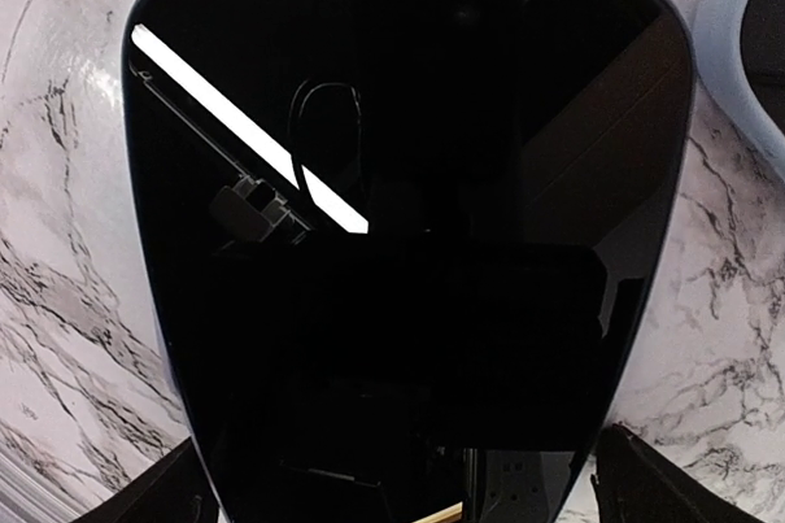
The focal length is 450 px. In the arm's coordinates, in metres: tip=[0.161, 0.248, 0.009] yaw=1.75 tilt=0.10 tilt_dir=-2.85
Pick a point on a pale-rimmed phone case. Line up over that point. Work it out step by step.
Pale-rimmed phone case: at (729, 53)
Spot straight below the gripper: (409, 464)
Offset right in the image ≈ 0.051 m
Offset up in the image ≈ 0.088 m
Image right, in the arm's axes = (cos(yaw), sin(yaw)) = (cos(1.75), sin(1.75)) = (-0.178, 0.984)
Image up, in the arm's axes = (-sin(yaw), cos(yaw)) = (-0.984, -0.178)
Move = offset right × image right + offset up × image up = 0.051 × (-0.178, 0.984) + 0.088 × (-0.984, -0.178) = (-0.096, 0.035) m
New position = tip + move = (0.161, 0.248) + (-0.096, 0.035) = (0.065, 0.283) m
Length of the move = √((-0.096)² + 0.035²) = 0.102 m
Already lined up (within 0.02 m)? 0.102 ≥ 0.02, so no
